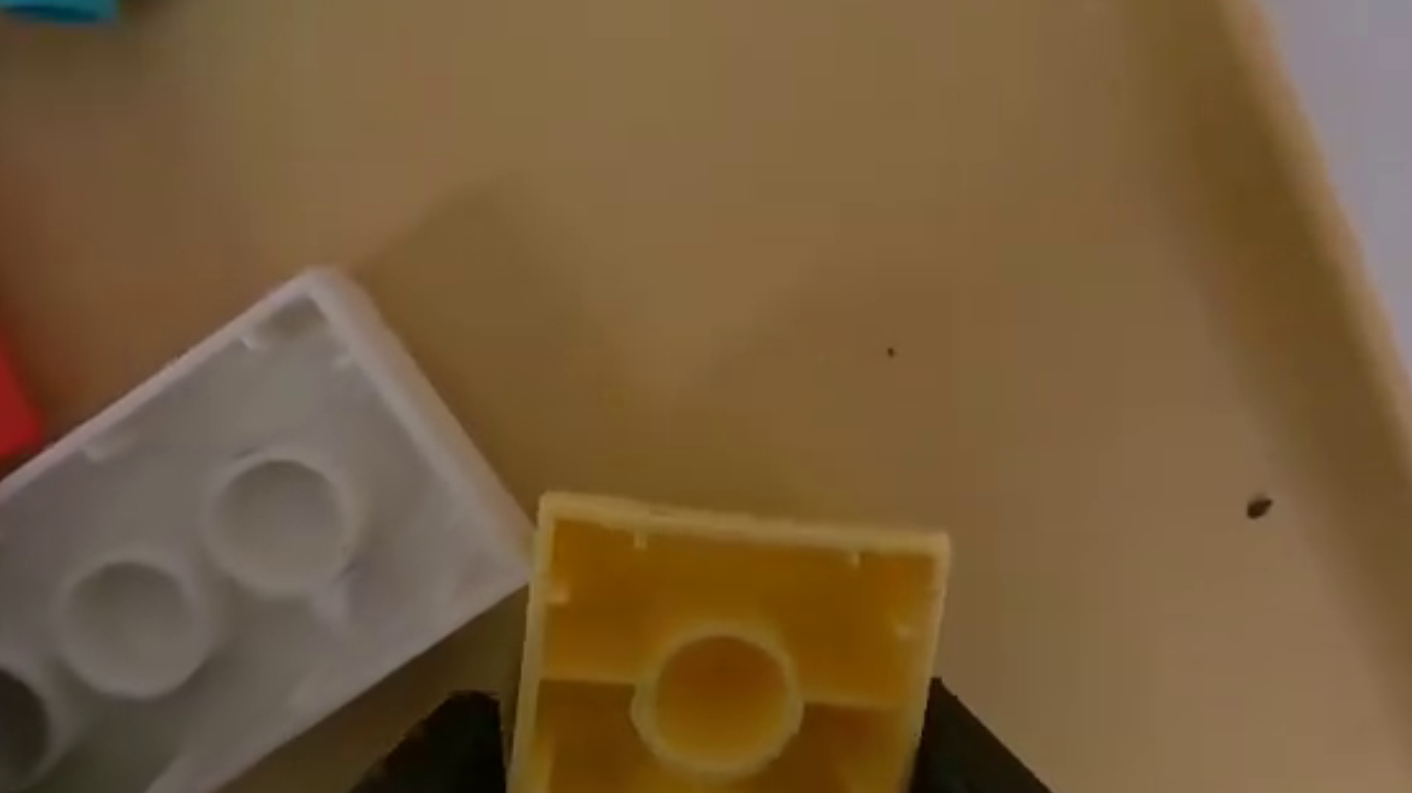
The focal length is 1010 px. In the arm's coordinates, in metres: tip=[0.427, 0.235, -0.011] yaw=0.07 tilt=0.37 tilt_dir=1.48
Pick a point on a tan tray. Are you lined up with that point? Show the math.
Tan tray: pixel (876, 137)
Where the gripper would land: (697, 740)
Gap right in the image ≈ 0.018 m
Gap up in the image ≈ 0.057 m
Image right, in the arm's axes = (cos(yaw), sin(yaw)) = (cos(0.07), sin(0.07)) = (0.998, 0.070)
Image up, in the arm's axes = (-sin(yaw), cos(yaw)) = (-0.070, 0.998)
Move = gap right × image right + gap up × image up = 0.018 × (0.998, 0.070) + 0.057 × (-0.070, 0.998) = (0.014, 0.058) m
New position = tip + move = (0.427, 0.235) + (0.014, 0.058) = (0.441, 0.293) m
Length of the move = √(0.014² + 0.058²) = 0.060 m
Lined up (within 0.02 m)? 0.060 ≥ 0.02, so no
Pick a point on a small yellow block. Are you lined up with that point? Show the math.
Small yellow block: pixel (727, 583)
Where the gripper would land: (697, 740)
Gap right in the image ≈ 0.002 m
Gap up in the image ≈ 0.020 m
Image right, in the arm's axes = (cos(yaw), sin(yaw)) = (cos(0.07), sin(0.07)) = (0.998, 0.070)
Image up, in the arm's axes = (-sin(yaw), cos(yaw)) = (-0.070, 0.998)
Move = gap right × image right + gap up × image up = 0.002 × (0.998, 0.070) + 0.020 × (-0.070, 0.998) = (0.001, 0.020) m
New position = tip + move = (0.427, 0.235) + (0.001, 0.020) = (0.428, 0.255) m
Length of the move = √(0.001² + 0.020²) = 0.02002 m
Lined up (within 0.02 m)? 0.02002 ≥ 0.02, so no
